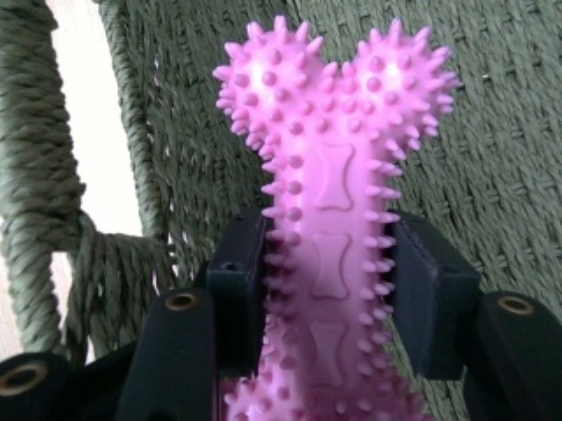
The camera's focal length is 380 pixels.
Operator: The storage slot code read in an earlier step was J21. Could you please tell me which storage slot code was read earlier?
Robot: The storage slot code read earlier was J21.
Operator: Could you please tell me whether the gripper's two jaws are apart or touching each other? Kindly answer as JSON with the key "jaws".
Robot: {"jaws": "apart"}
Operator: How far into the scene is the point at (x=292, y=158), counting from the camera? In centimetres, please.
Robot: roughly 7.7 centimetres
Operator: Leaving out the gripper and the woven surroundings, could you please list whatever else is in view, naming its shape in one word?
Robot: Bone
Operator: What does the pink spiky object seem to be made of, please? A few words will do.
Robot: Rubber or soft plastic
